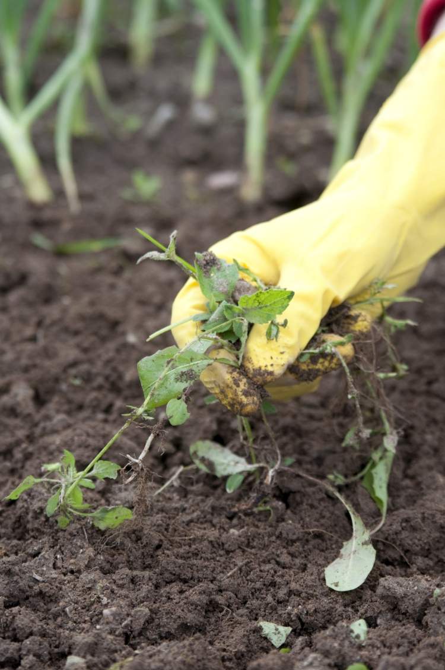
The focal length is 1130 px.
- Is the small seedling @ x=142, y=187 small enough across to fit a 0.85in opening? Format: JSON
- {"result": false}
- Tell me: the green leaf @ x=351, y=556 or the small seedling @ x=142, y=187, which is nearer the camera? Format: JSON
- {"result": "green leaf"}
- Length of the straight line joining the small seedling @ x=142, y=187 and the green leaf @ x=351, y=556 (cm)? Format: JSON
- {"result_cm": 56.5}
